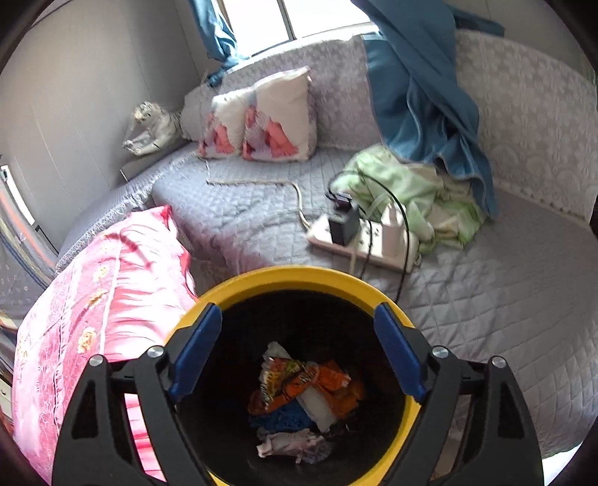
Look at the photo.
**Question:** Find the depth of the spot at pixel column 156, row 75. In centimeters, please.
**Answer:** 152.6 cm

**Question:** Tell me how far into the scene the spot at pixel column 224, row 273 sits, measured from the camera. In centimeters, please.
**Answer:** 61.2 cm

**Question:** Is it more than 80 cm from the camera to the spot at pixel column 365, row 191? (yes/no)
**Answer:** no

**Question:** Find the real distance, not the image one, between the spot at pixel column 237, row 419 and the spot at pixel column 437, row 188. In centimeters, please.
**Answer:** 54.3 cm

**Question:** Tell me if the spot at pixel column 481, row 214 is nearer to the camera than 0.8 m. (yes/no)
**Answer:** yes

